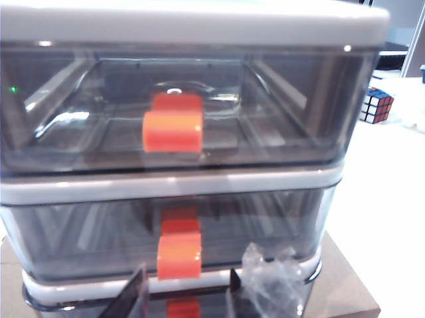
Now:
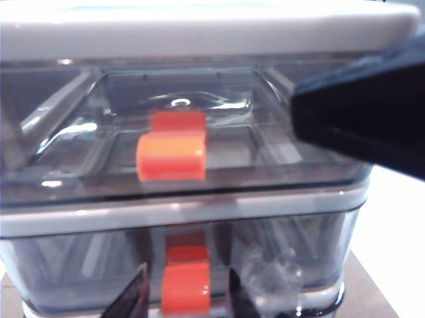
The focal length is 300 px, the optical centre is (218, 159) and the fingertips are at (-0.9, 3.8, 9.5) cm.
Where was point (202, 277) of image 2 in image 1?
[194, 246]
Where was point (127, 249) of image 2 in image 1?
[122, 222]
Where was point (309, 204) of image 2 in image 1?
[290, 181]
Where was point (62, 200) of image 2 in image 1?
[64, 172]
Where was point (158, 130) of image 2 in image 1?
[159, 109]
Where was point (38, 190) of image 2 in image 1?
[40, 163]
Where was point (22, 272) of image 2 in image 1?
[24, 240]
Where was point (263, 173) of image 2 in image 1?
[251, 153]
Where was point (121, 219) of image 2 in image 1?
[120, 190]
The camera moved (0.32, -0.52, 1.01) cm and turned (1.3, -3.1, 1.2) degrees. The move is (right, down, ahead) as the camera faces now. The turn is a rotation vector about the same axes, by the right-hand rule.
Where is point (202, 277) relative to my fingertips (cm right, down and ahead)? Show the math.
Same point in image 1: (194, 246)
Lens distortion: small
Without the rotation = (194, 246) rotated by (-1.3, 3.1, -1.2) degrees = (212, 254)
Parallax in y = 254 - 277 = -23 px
Pixels from centre = 254 - 159 = 95 px
Depth = (focal length * move down - pixels from centre * move ahead) / parallax = (300 * (-0.52) - 95 * 1.01) / (-23) = (-156 - 95.95) / (-23) = -251.95 / (-23) = 11.0 cm
Right of the camera = (x - centre x) * depth / focal length = (202 - 218) * 11.0 / 300 = -0.6 cm
Down from the camera = (y - centre y) * depth / focal length = (277 - 159) * 11.0 / 300 = 4.3 cm
From the fingertips = (right, down, depth) - fingertips = (-0.6, 4.3, 11.0) - (-0.9, 3.8, 9.5) = (0.3, 0.5, 1.5) cm
Would the fingertips close on that exact spot? maybe
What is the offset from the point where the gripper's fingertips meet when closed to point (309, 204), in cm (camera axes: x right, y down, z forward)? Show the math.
Same point in image 1: (290, 181)
Lens distortion: small
Without the rotation = (290, 181) rotated by (-1.3, 3.1, -1.2) degrees = (308, 187)
Parallax in y = 187 - 204 = -17 px
Pixels from centre = 187 - 159 = 28 px
Depth = (focal length * move down - pixels from centre * move ahead) / parallax = (300 * (-0.52) - 28 * 1.01) / (-17) = (-156 - 28.28) / (-17) = -184.28 / (-17) = 10.8 cm
Right of the camera = (x - centre x) * depth / focal length = (309 - 218) * 10.8 / 300 = 3.3 cm
Down from the camera = (y - centre y) * depth / focal length = (204 - 159) * 10.8 / 300 = 1.6 cm
From the fingertips = (right, down, depth) - fingertips = (3.3, 1.6, 10.8) - (-0.9, 3.8, 9.5) = (4.2, -2.2, 1.3) cm
Would the fingertips close on that exact spot? no
